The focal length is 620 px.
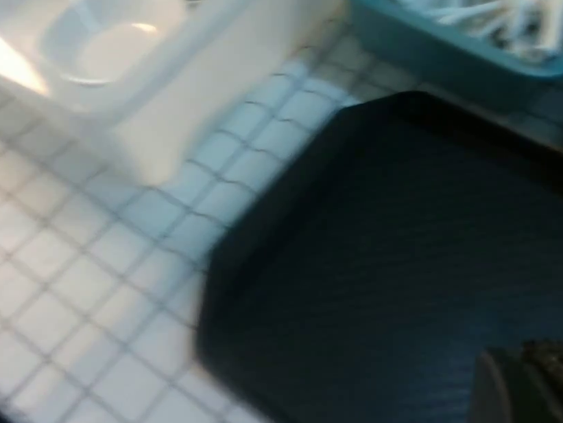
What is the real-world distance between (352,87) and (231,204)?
6.42 inches

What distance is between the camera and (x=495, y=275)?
478 millimetres

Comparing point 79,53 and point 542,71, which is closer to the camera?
point 542,71

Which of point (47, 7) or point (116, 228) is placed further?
point (47, 7)

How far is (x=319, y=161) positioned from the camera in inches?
20.10

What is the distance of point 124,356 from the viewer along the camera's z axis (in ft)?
1.550

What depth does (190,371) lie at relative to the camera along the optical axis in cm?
46.2

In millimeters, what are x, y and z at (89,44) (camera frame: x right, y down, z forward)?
(-182, -159, 601)

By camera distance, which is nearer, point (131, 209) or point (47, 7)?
point (131, 209)

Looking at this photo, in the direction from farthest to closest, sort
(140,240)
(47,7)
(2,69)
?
1. (47,7)
2. (140,240)
3. (2,69)

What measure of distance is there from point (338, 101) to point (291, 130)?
0.174ft

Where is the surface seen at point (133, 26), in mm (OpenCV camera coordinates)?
(-143, -178, 611)

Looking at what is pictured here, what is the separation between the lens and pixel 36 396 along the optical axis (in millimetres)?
464

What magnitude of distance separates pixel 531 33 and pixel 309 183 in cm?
22.8

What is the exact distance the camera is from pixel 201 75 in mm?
501

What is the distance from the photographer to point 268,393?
44.7 centimetres

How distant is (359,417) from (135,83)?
0.905ft

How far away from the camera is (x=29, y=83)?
1.412ft

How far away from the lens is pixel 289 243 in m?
0.508

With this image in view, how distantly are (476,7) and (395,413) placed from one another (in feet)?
1.115

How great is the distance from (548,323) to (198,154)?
0.320 meters

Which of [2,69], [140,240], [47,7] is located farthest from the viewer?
[47,7]

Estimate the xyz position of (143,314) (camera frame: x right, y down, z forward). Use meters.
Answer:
(-0.108, 0.081, 0.489)
